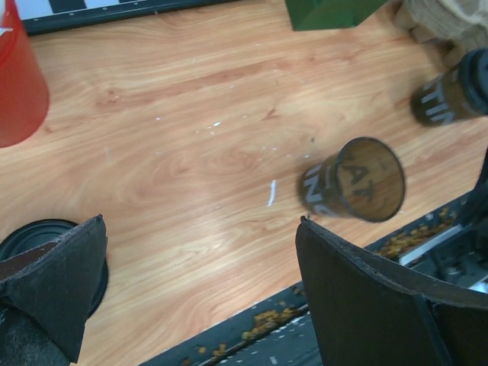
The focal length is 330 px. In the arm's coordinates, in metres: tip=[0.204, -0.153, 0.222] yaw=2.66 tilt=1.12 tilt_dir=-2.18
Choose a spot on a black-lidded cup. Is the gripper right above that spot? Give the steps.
Black-lidded cup: at (475, 91)
Spot straight below the gripper: (148, 241)
Offset right in the image ~ 0.375 m
Offset up in the image ~ 0.185 m
Image right, in the arm's axes = (cos(yaw), sin(yaw)) = (cos(2.66), sin(2.66)) = (-0.886, 0.463)
Image up, in the arm's axes = (-sin(yaw), cos(yaw)) = (-0.463, -0.886)
Move = offset right * image right + offset up * image up = 0.375 * (-0.886, 0.463) + 0.185 * (-0.463, -0.886) = (-0.418, 0.010) m
Goal = tip + move = (0.204, -0.153) + (-0.418, 0.010) = (-0.214, -0.143) m
Length of the move = sqrt((-0.418)**2 + 0.010**2) = 0.418 m
Lined up (within 0.02 m)? 0.418 >= 0.02, so no
